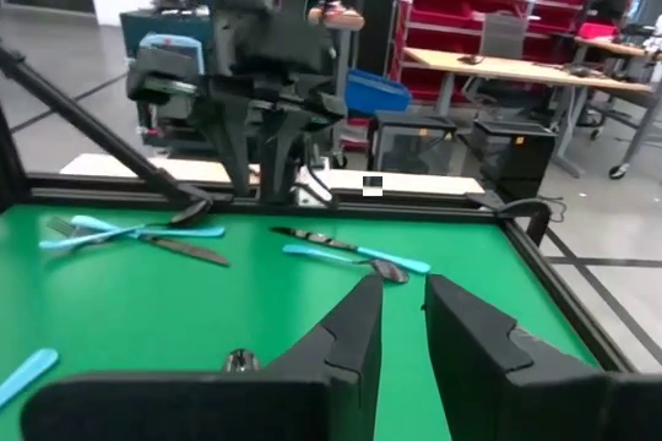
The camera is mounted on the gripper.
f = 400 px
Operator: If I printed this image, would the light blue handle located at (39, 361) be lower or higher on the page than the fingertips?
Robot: lower
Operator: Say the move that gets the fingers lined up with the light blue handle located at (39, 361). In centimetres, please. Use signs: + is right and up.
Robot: (-29.1, -17.5)
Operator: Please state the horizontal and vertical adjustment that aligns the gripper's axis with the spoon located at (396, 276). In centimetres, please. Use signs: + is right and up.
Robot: (2.8, -18.1)
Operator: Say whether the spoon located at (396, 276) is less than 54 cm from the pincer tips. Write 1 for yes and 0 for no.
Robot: 1
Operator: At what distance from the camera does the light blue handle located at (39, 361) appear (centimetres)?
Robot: 33.7
